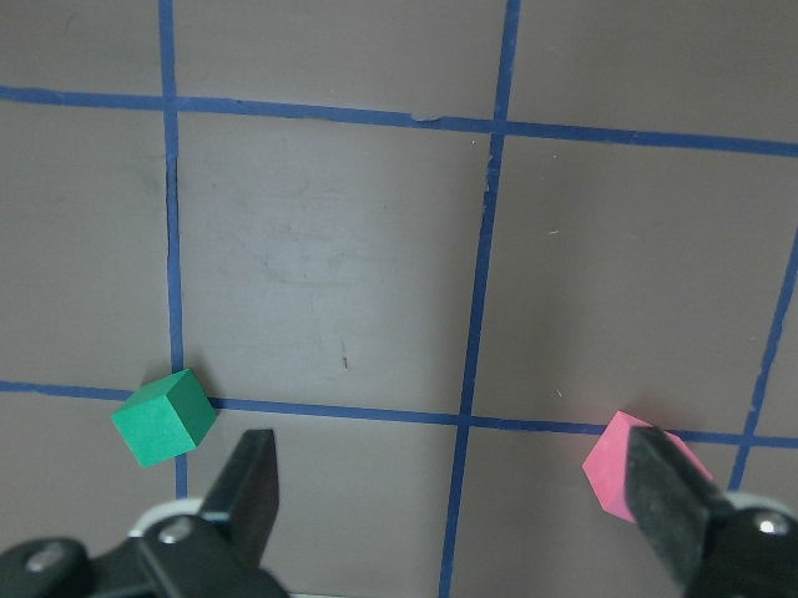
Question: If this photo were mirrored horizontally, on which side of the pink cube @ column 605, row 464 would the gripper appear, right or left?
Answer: Right.

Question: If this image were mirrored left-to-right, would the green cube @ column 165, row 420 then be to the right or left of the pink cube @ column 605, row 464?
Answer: Right.

